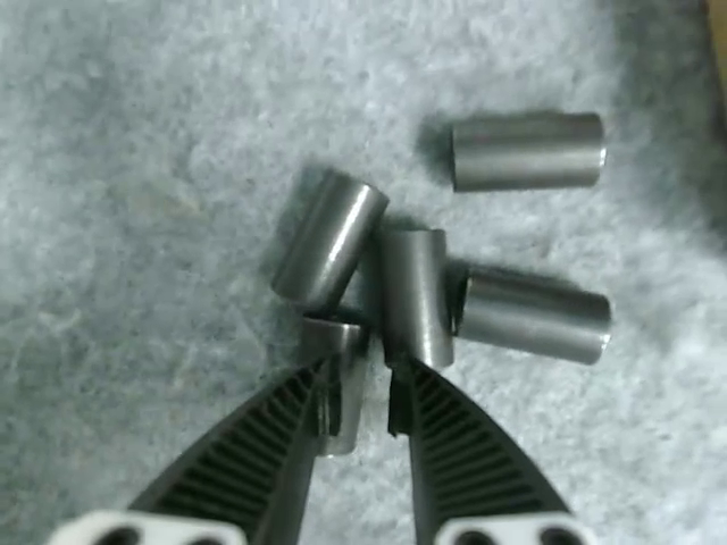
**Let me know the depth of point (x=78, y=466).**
Roughly 14.9 centimeters.

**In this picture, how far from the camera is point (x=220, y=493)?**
Approximately 8.2 centimeters.

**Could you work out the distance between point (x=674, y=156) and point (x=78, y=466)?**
The distance is about 18.3 centimeters.

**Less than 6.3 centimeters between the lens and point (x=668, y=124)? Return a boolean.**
False

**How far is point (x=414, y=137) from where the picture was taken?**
About 13.6 centimeters from the camera.

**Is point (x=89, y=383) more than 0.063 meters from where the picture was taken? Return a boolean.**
True

